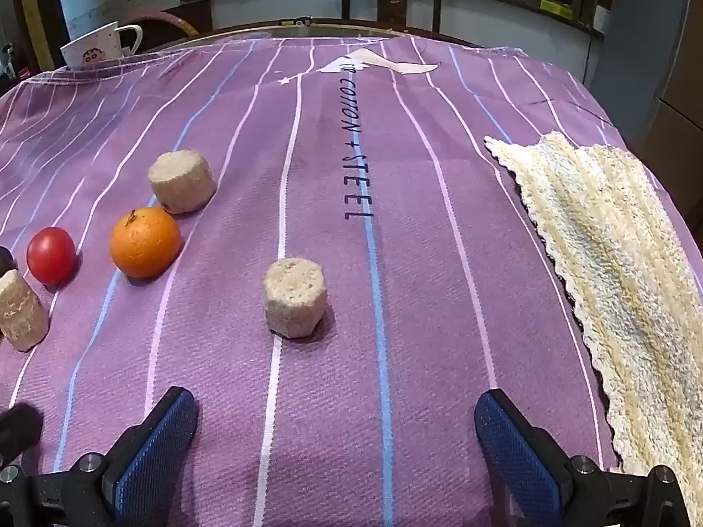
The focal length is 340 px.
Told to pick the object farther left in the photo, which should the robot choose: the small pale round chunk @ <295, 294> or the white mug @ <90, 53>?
The white mug.
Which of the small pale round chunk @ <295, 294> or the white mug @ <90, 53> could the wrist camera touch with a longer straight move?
The white mug.
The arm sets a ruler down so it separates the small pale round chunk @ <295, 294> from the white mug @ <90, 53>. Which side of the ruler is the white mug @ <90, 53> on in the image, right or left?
Left.
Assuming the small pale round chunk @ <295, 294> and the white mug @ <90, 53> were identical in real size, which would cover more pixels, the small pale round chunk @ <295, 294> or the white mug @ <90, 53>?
The small pale round chunk.
